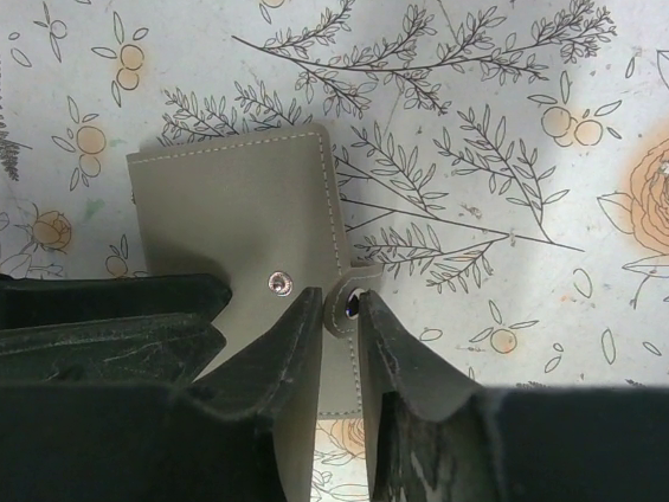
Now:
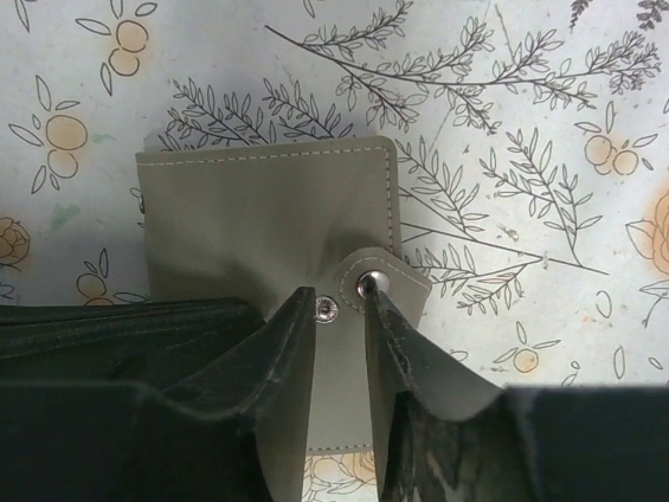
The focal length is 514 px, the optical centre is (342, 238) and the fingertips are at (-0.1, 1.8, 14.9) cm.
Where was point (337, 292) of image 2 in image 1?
[290, 268]
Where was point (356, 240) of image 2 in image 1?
[302, 221]
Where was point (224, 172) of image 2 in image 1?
[192, 164]
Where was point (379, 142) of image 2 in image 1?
[312, 128]
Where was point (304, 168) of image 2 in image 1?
[252, 157]
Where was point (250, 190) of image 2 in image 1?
[214, 179]
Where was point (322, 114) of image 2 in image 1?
[285, 108]
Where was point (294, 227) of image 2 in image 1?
[256, 209]
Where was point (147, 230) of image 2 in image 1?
[139, 218]
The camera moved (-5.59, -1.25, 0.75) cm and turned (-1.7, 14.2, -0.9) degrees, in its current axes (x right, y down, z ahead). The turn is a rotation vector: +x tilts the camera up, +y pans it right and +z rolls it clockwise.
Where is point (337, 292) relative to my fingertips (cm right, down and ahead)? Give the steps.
Same point in image 1: (290, 268)
Lens distortion: small
Without the rotation = (290, 268) rotated by (1.7, -14.2, 0.9) degrees = (155, 252)
Shift in x = 155 - 337 = -182 px
Pixels from centre = 155 - 342 = -187 px
Depth = (focal length * move right - pixels from centre * move ahead) / shift = (514 * (-5.59) - (-187) * 0.75) / (-182) = (-2873.26 - (-140.25)) / (-182) = -2733.01 / (-182) = 15.0 cm
Right of the camera = (x - centre x) * depth / focal length = (337 - 342) * 15.0 / 514 = -0.1 cm
Down from the camera = (y - centre y) * depth / focal length = (292 - 238) * 15.0 / 514 = 1.6 cm
From the fingertips = (right, down, depth) - fingertips = (-0.1, 1.6, 15.0) - (-0.1, 1.8, 14.9) = (0.0, -0.2, 0.1) cm
Between the fingers? yes
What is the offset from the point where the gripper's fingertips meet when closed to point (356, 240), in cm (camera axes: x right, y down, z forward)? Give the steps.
Same point in image 1: (302, 221)
Lens distortion: small
Without the rotation = (302, 221) rotated by (1.7, -14.2, 0.9) degrees = (169, 203)
Shift in x = 169 - 356 = -187 px
Pixels from centre = 169 - 342 = -173 px
Depth = (focal length * move right - pixels from centre * move ahead) / shift = (514 * (-5.59) - (-173) * 0.75) / (-187) = (-2873.26 - (-129.75)) / (-187) = -2743.51 / (-187) = 14.7 cm
Right of the camera = (x - centre x) * depth / focal length = (356 - 342) * 14.7 / 514 = 0.4 cm
Down from the camera = (y - centre y) * depth / focal length = (240 - 238) * 14.7 / 514 = 0.1 cm
From the fingertips = (right, down, depth) - fingertips = (0.4, 0.1, 14.7) - (-0.1, 1.8, 14.9) = (0.5, -1.7, -0.2) cm
Between the fingers? maybe
